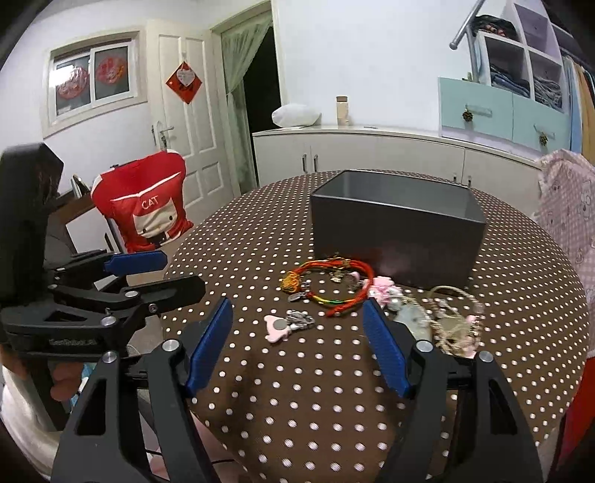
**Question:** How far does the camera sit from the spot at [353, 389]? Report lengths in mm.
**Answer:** 107 millimeters

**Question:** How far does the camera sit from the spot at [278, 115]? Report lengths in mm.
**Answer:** 1351 millimeters

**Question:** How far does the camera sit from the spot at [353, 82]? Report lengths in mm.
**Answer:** 1182 millimeters

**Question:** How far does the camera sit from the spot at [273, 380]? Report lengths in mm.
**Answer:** 117 millimeters

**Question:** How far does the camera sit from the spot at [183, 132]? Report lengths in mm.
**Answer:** 1591 millimeters

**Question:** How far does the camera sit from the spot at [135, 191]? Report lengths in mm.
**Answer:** 779 millimeters

